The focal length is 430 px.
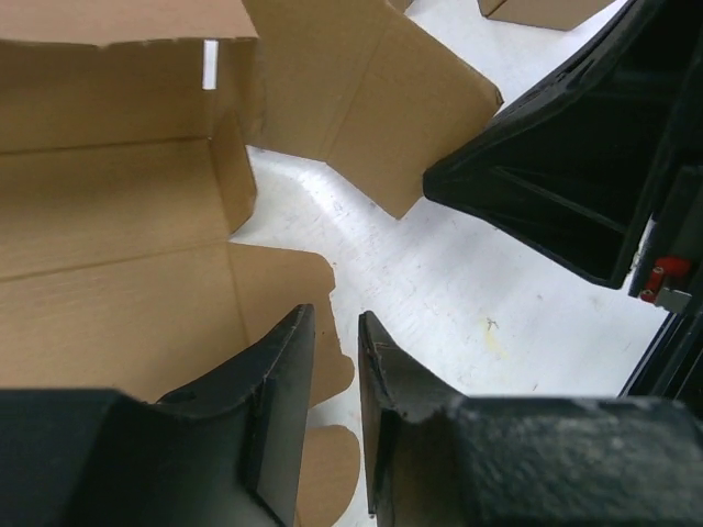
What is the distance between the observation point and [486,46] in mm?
302

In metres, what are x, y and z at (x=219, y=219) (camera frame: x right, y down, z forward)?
(-0.060, -0.023, 0.201)

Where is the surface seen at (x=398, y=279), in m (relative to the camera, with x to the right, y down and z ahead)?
(0.027, 0.006, 0.237)

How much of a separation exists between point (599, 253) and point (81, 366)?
0.191 m

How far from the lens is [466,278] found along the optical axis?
257mm

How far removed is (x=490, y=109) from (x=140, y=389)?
0.171 m

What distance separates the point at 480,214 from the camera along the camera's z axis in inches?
6.19

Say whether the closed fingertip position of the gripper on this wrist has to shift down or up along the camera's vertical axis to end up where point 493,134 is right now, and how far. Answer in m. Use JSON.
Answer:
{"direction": "up", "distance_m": 0.060}

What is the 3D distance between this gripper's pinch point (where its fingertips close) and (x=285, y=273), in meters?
0.066

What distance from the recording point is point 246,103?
0.171 m

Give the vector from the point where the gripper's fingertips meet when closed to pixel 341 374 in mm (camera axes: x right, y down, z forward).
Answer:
(1, 32, 51)

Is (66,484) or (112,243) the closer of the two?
(66,484)

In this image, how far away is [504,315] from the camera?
26.4 centimetres

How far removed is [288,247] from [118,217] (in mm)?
76

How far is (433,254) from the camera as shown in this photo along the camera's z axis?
250 millimetres

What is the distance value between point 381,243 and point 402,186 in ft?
0.175

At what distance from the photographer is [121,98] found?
165 mm

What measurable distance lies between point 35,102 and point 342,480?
18.9 cm

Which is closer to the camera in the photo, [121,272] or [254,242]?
[121,272]

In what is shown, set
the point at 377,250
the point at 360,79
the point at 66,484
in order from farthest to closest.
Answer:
the point at 377,250, the point at 360,79, the point at 66,484

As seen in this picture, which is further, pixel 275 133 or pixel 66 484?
pixel 275 133

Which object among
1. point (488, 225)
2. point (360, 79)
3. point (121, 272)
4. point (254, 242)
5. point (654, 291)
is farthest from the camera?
point (488, 225)

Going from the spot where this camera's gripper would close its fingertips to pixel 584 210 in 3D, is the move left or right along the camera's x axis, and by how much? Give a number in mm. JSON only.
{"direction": "right", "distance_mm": 76}

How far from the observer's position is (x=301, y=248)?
0.712 feet

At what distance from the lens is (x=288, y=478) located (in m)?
0.092

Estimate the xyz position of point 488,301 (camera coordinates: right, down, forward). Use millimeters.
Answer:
(84, 20, 261)

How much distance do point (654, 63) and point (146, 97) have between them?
167 millimetres
